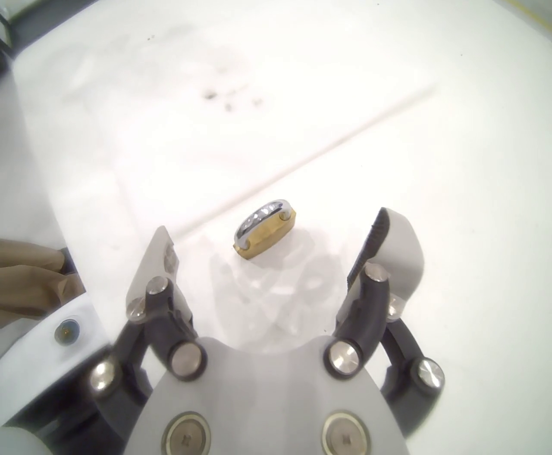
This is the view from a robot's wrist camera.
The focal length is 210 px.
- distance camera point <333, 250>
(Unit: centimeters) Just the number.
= 15.7
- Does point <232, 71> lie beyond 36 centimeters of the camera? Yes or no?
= No.
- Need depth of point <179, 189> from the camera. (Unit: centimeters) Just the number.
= 17.5
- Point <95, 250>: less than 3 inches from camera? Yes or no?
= No.
